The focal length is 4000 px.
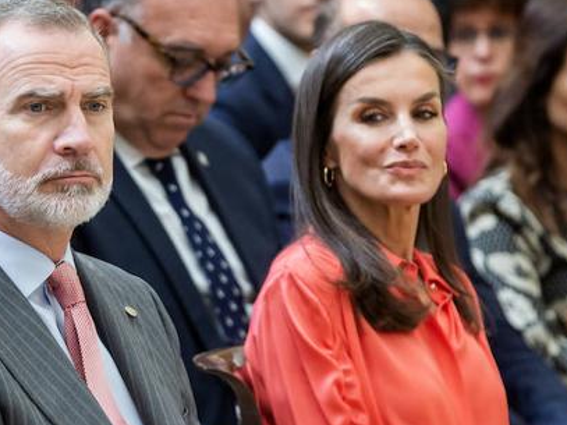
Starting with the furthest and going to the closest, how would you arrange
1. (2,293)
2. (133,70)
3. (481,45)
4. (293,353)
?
(481,45)
(133,70)
(293,353)
(2,293)

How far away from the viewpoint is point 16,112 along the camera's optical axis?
19.0ft

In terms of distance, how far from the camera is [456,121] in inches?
429

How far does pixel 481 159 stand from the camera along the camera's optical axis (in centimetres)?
1042

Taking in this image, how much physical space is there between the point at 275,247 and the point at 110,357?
2.44 meters

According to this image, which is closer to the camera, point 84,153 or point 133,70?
point 84,153

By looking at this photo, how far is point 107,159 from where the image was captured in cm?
591

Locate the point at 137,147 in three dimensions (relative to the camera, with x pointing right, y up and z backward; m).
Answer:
(-0.30, 0.13, -8.16)

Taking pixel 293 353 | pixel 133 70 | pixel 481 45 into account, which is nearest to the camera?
pixel 293 353

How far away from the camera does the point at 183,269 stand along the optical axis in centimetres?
791

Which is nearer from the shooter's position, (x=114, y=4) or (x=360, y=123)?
(x=360, y=123)

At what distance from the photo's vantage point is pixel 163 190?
26.9ft

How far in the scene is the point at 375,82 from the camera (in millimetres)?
6954

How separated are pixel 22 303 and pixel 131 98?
2.41m

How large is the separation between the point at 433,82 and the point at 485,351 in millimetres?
488

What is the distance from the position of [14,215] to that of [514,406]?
2.91 meters

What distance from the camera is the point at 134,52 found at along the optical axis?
8.08 m

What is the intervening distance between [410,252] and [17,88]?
1.46m

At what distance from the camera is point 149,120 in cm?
808

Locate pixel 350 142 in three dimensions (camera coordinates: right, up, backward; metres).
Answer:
(0.12, 0.12, -6.93)

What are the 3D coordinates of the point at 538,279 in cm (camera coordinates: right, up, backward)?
(59, -15, -927)

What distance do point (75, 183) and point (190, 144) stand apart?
2.65m

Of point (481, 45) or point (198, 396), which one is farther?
point (481, 45)
